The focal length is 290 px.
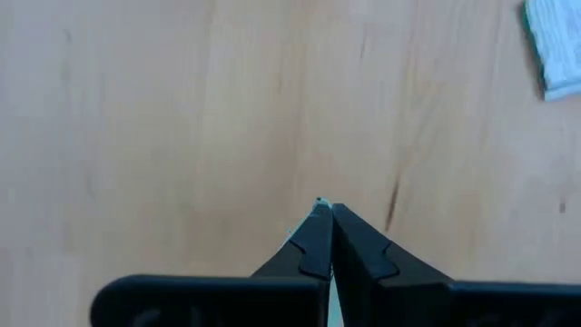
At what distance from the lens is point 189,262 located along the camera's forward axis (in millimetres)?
141

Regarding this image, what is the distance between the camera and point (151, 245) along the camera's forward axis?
5.51 inches

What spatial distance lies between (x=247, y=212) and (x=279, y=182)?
0.069 ft

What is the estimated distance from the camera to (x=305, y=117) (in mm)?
144

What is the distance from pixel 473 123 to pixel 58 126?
20.3 centimetres

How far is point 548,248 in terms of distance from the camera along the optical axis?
15.0cm

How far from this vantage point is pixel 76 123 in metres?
0.138

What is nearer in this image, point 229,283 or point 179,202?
point 229,283

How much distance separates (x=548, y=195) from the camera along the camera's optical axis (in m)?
0.150

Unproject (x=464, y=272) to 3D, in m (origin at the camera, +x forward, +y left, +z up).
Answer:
(0.148, -0.087, -0.054)

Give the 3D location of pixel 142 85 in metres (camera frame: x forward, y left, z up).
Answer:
(0.140, 0.072, 0.039)

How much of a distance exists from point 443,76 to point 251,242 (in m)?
0.126

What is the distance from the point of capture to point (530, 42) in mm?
150

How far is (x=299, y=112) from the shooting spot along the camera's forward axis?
144 millimetres

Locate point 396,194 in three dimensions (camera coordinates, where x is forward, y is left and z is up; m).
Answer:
(0.146, -0.051, -0.014)

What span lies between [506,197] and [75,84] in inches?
8.65

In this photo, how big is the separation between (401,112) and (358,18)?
51 millimetres

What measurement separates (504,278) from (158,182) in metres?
0.180

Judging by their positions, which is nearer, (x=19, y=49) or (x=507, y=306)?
(x=507, y=306)

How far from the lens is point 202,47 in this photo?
14.1 cm

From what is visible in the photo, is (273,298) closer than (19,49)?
Yes
